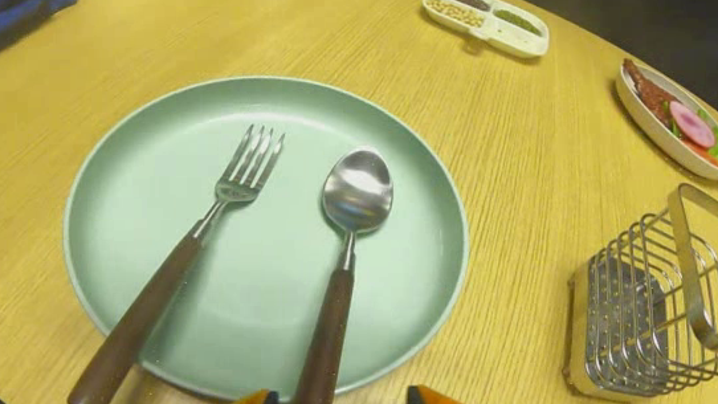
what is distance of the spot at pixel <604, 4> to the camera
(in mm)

I'd estimate 562 millimetres.

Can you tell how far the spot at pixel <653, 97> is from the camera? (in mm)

Depth: 414 millimetres.

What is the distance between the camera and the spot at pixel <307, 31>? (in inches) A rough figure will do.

Looks like 15 inches.

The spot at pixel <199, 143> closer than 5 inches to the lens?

No

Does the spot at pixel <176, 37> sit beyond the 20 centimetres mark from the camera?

Yes

